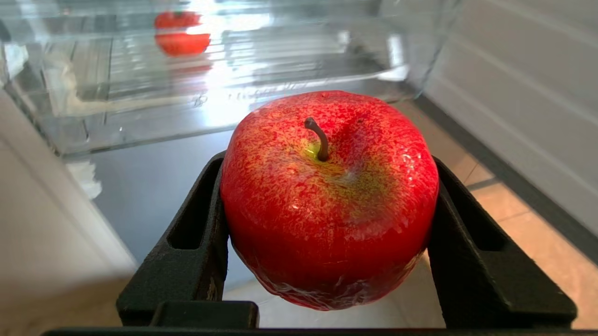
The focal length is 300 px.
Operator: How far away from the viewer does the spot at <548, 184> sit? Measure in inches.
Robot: 13.0 in
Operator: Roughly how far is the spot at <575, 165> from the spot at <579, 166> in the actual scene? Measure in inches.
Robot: 0.1 in
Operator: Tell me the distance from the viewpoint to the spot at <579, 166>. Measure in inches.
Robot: 11.8 in
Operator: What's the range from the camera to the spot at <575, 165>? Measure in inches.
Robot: 11.9 in
